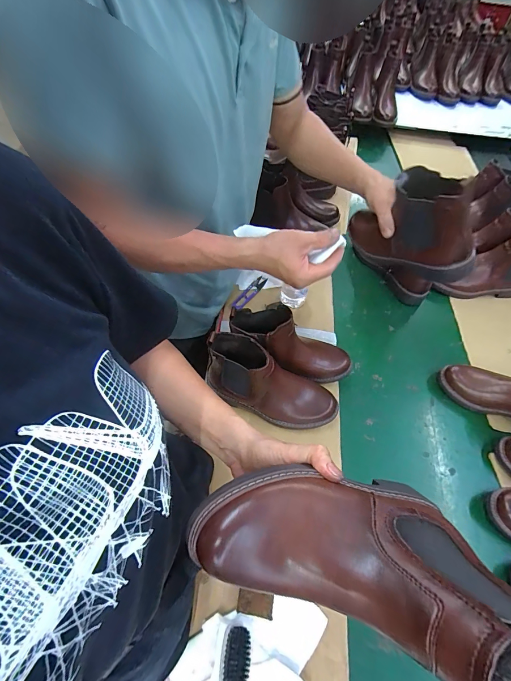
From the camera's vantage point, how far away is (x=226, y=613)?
1.458 ft

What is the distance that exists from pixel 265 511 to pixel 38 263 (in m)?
0.25

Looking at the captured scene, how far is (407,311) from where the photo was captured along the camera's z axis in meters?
0.78

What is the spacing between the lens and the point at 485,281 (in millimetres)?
775

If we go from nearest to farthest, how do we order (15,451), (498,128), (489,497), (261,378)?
(15,451) → (261,378) → (489,497) → (498,128)

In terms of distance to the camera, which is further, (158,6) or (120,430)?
(158,6)

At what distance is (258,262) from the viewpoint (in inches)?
17.50

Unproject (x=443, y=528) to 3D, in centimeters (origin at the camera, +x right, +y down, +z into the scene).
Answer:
(16.9, 16.9, 29.1)

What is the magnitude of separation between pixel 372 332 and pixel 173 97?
1.884 ft

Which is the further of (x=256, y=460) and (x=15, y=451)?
(x=256, y=460)

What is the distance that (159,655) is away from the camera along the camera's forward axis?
1.150 ft

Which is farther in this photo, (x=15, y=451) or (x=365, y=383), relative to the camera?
(x=365, y=383)

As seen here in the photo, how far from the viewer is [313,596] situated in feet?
0.83

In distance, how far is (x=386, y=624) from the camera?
227mm

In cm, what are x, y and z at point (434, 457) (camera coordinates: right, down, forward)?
(33.4, 21.8, 60.4)

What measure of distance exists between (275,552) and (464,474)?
0.51 meters

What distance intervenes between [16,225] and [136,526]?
216 millimetres

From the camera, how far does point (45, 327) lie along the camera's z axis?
20.6 centimetres

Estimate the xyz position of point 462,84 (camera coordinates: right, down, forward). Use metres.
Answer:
(0.812, -1.005, 1.268)

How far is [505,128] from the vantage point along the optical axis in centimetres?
118.7

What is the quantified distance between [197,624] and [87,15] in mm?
687

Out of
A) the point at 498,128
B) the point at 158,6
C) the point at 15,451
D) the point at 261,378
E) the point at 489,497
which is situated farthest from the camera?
the point at 498,128

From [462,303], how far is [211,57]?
2.444ft
